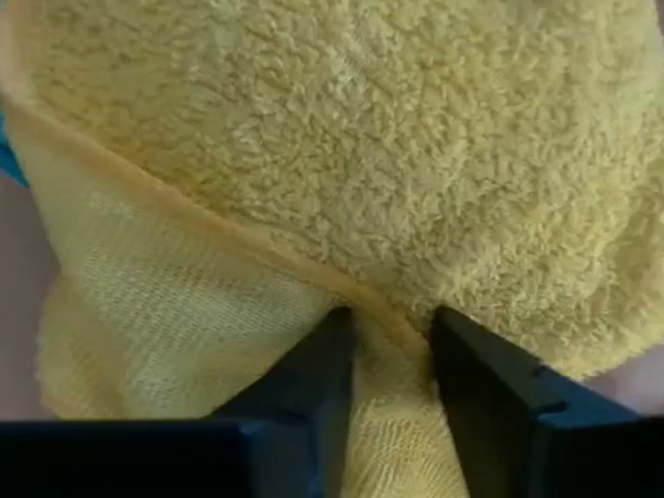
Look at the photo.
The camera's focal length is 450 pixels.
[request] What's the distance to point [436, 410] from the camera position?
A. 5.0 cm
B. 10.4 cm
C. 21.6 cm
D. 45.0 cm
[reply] B
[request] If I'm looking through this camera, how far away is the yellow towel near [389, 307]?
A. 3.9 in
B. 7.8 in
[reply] A
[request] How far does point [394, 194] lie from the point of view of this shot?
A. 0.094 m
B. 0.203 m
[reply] A
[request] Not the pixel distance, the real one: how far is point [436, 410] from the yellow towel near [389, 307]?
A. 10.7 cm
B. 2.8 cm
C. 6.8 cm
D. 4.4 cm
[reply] B
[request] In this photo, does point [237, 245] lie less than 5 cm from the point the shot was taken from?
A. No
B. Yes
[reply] A
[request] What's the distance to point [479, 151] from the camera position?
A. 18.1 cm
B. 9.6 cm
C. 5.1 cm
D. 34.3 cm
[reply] B
